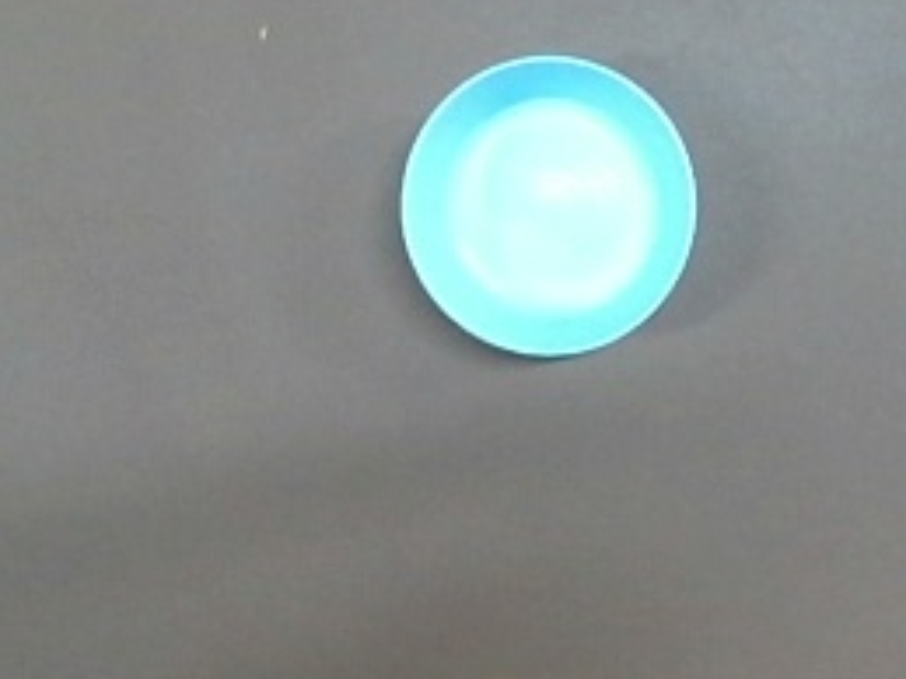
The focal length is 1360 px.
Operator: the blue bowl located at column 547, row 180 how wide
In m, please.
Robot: roughly 0.122 metres
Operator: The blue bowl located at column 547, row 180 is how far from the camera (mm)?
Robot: roughly 586 millimetres
